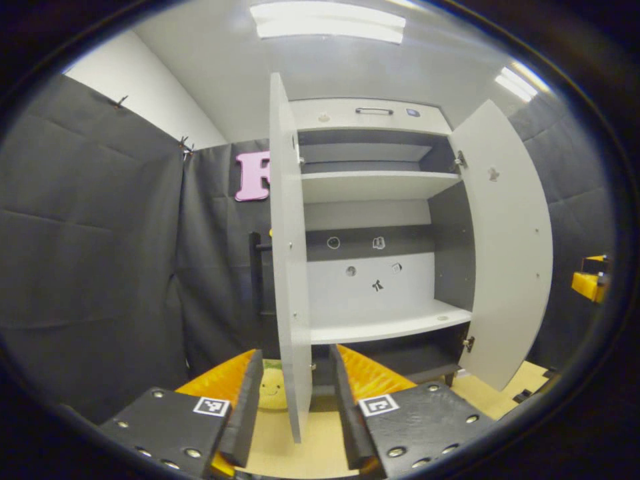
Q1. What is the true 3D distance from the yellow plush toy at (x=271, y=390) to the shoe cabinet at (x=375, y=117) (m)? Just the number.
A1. 1.024

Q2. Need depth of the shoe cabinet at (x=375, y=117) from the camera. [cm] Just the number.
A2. 52.2

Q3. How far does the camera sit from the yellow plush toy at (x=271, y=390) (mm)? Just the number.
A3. 529

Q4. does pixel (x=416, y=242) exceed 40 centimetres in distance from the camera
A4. Yes

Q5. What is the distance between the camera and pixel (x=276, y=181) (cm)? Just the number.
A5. 24.9

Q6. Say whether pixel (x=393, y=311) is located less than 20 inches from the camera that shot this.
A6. No

